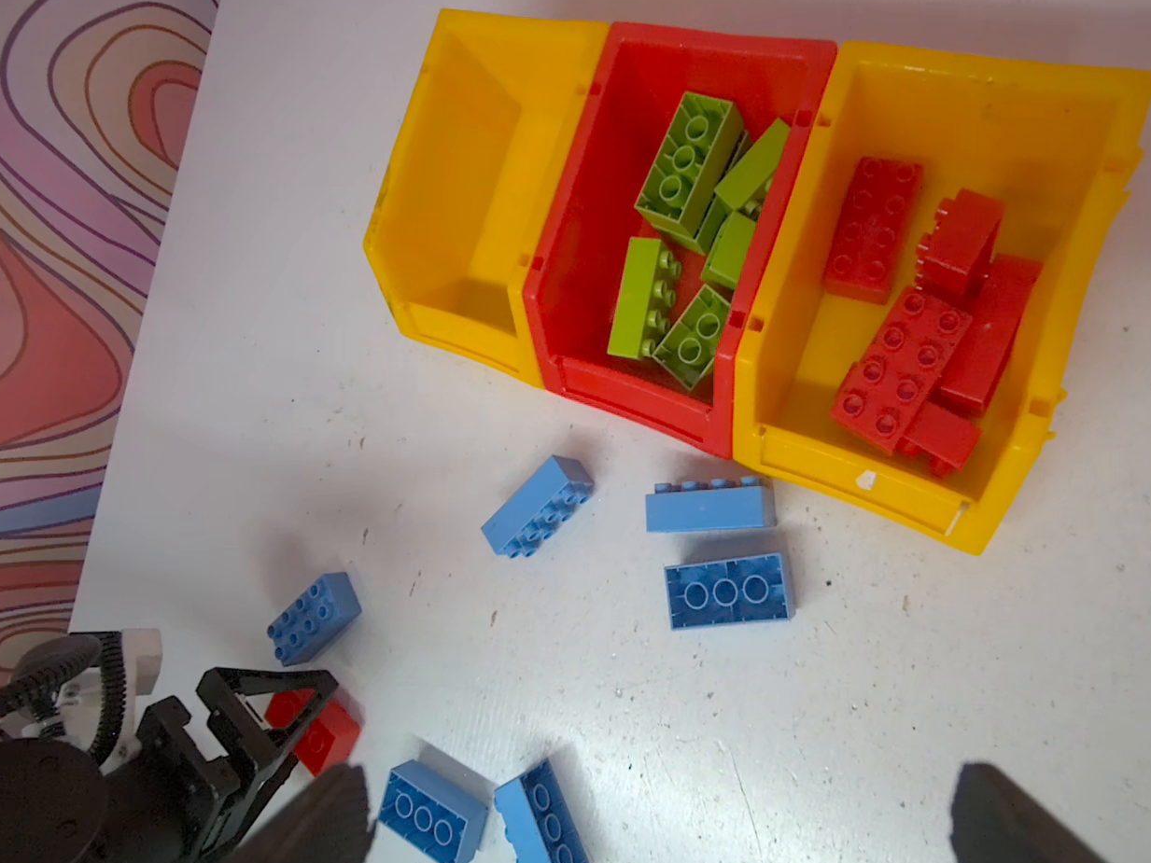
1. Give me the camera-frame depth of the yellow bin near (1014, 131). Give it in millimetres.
271
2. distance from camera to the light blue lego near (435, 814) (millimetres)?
379
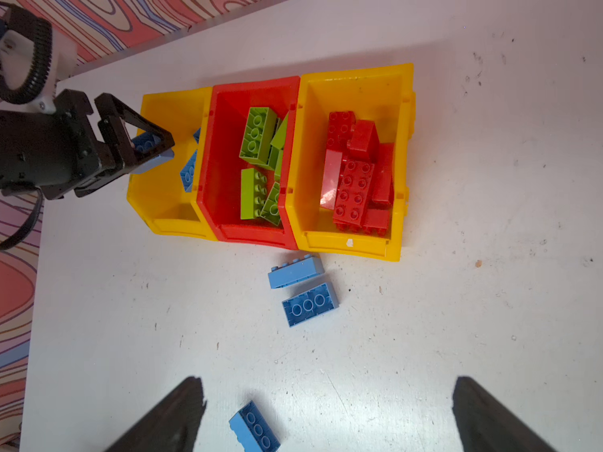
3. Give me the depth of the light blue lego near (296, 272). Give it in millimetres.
327
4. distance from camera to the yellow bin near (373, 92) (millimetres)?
292
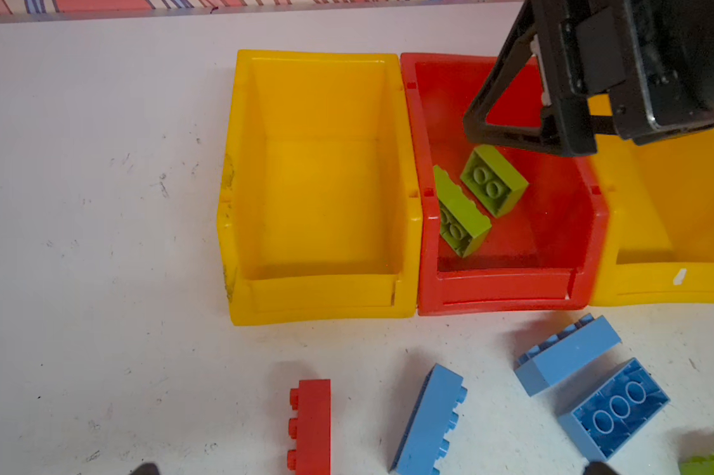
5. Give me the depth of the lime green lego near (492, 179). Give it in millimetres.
335
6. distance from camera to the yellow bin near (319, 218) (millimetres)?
341
